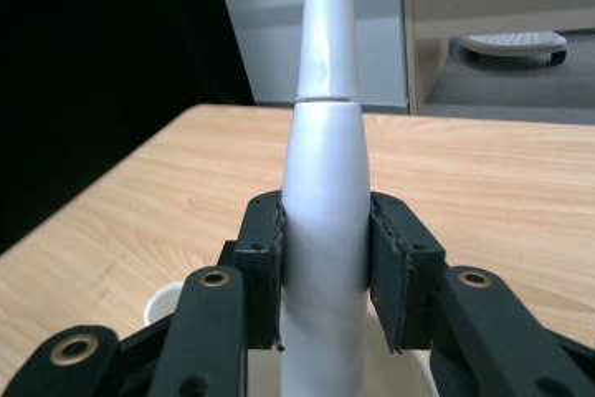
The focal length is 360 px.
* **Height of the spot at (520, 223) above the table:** 0 cm
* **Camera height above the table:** 21 cm
